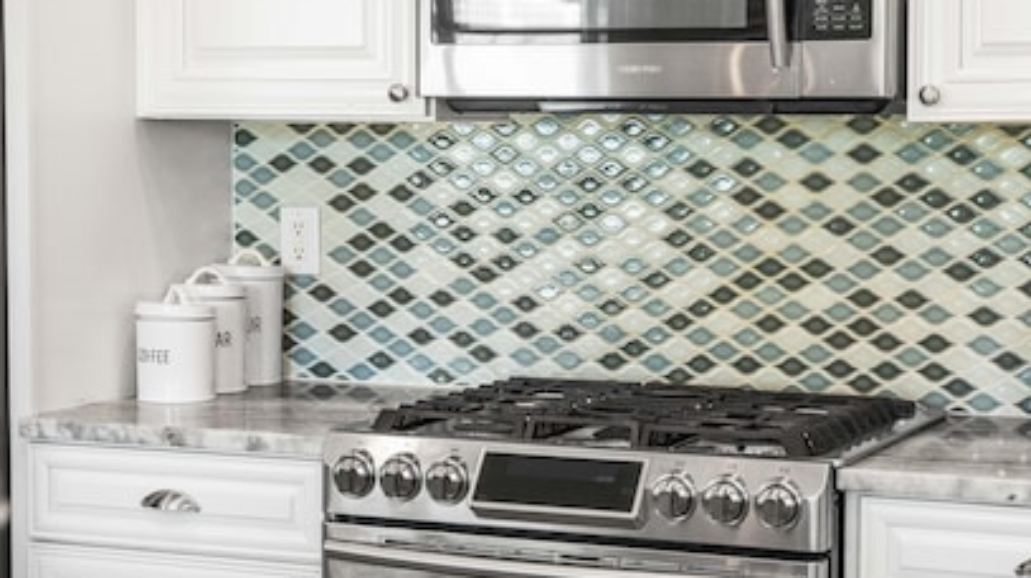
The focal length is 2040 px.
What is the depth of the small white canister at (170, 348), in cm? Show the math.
Opposite edges: (174, 292), (174, 405)
Real span ≈ 19.9 cm
Span in pixels = 405 − 292 = 113 px
Distance = focal length × real span ÷ span in pixels = 2040 × 19.9 ÷ 113 = 359.3 cm
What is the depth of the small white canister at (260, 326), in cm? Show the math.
Opposite edges: (243, 248), (279, 384)
Real span ≈ 26.6 cm
Span in pixels = √((279 − 243)² + (384 − 248)²) = 141 px
Distance = focal length × real span ÷ span in pixels = 2040 × 26.6 ÷ 141 = 384.9 cm
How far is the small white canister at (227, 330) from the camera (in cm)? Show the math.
Opposite edges: (200, 267), (246, 390)
Real span ≈ 24.0 cm
Span in pixels = √((246 − 200)² + (390 − 267)²) = 131 px
Distance = focal length × real span ÷ span in pixels = 2040 × 24.0 ÷ 131 = 373.7 cm
